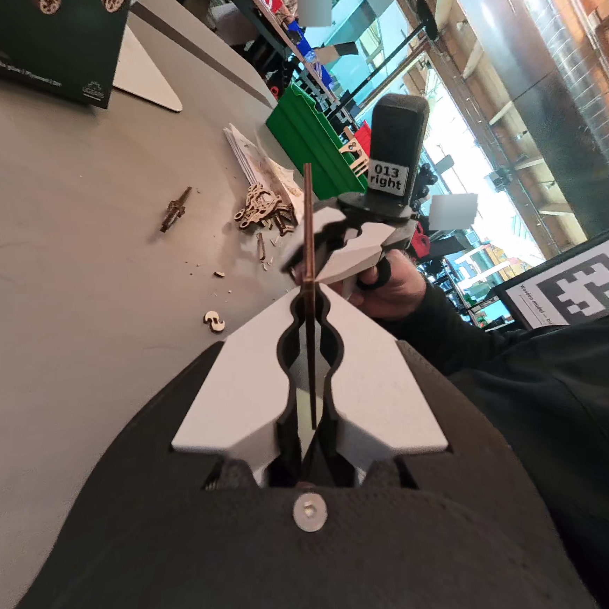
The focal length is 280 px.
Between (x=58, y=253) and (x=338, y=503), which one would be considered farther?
(x=58, y=253)

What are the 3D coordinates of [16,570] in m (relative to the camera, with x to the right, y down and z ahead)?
(-0.104, 0.097, 0.101)

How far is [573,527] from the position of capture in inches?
7.02

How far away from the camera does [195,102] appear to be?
0.438 meters

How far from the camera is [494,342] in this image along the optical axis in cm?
40.6

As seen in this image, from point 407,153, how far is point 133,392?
277 mm

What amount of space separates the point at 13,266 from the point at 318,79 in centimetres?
388.1

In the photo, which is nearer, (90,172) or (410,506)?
(410,506)

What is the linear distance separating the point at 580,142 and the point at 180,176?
4.890 metres

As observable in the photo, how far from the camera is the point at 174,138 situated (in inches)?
13.43

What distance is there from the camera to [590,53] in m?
2.739

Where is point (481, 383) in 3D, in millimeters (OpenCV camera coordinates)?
(208, 94, 319)

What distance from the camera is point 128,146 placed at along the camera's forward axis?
0.888 feet

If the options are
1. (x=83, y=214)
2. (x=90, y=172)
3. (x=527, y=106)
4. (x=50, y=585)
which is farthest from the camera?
(x=527, y=106)

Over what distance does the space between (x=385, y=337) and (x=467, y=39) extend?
7424mm

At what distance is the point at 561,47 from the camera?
282.5cm

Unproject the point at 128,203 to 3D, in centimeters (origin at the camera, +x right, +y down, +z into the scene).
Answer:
(-14.1, -8.0, 23.6)

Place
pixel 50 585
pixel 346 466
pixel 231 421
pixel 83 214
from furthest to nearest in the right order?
pixel 346 466
pixel 83 214
pixel 231 421
pixel 50 585

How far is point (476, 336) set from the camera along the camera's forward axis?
0.403m

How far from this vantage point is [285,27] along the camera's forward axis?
2678 millimetres

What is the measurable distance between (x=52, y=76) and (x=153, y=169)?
0.272 ft

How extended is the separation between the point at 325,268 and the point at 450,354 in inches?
11.49

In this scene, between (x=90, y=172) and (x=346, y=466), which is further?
(x=346, y=466)
